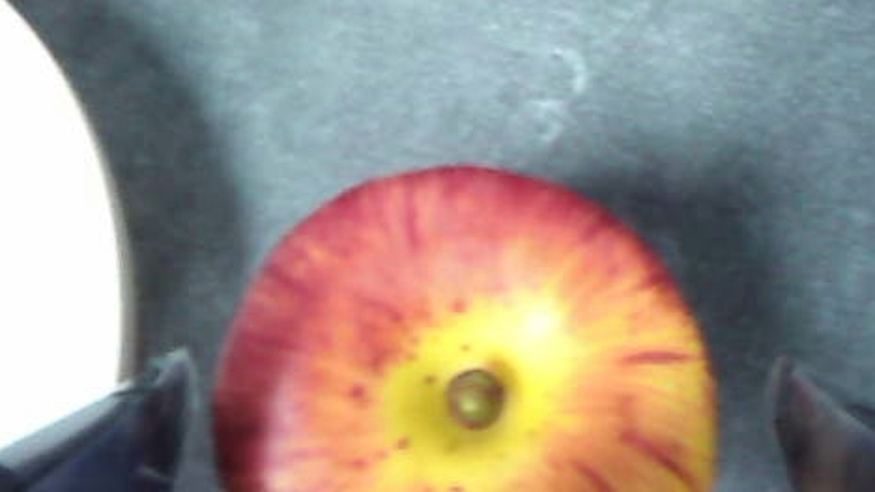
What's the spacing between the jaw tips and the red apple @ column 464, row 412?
1.3 inches.
